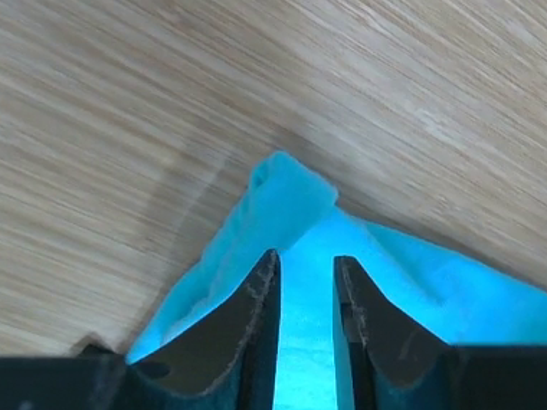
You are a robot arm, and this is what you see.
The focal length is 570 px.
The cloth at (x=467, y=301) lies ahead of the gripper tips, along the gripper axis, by 0.9 inches.
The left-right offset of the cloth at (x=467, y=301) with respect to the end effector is 2.3 inches right.
